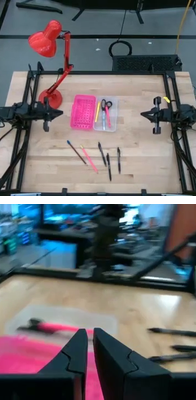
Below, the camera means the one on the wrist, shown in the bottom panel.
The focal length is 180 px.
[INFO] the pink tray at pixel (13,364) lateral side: Left
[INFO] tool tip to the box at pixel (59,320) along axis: 29.7 centimeters
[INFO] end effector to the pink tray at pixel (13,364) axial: 15.4 centimeters
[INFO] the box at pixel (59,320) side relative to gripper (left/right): Left
